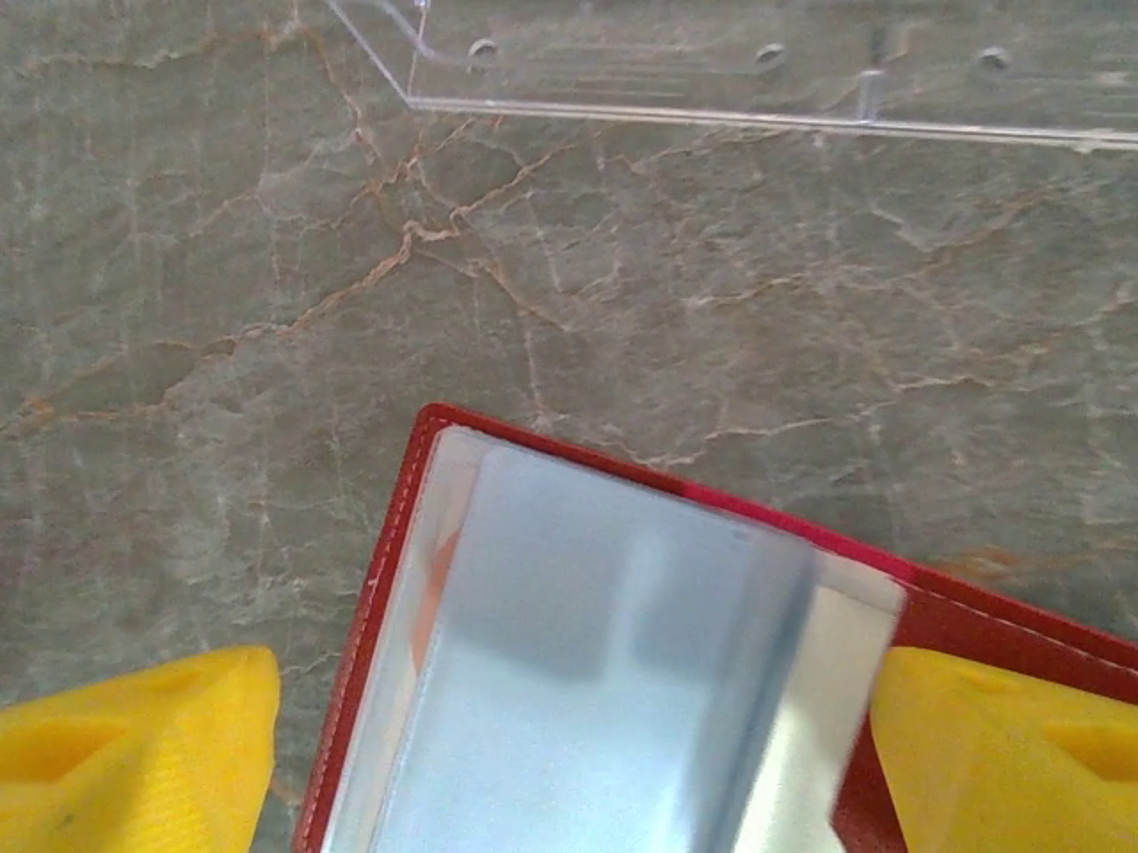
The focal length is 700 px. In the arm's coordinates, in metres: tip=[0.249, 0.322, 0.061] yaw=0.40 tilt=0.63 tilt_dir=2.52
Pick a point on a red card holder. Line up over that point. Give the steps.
Red card holder: at (623, 640)
Spot straight below the gripper: (637, 636)
Offset right in the image ≈ -0.003 m
Offset up in the image ≈ -0.001 m
Image right, in the arm's axes = (cos(yaw), sin(yaw)) = (cos(0.40), sin(0.40)) = (0.921, 0.389)
Image up, in the arm's axes = (-sin(yaw), cos(yaw)) = (-0.389, 0.921)
Move = offset right × image right + offset up × image up = -0.003 × (0.921, 0.389) + (-0.001) × (-0.389, 0.921) = (-0.002, -0.002) m
Goal = tip + move = (0.249, 0.322) + (-0.002, -0.002) = (0.247, 0.320) m
Distance to move = √((-0.002)² + (-0.002)²) = 0.003 m
Lined up before the move (within 0.02 m)? 0.003 < 0.02, so yes
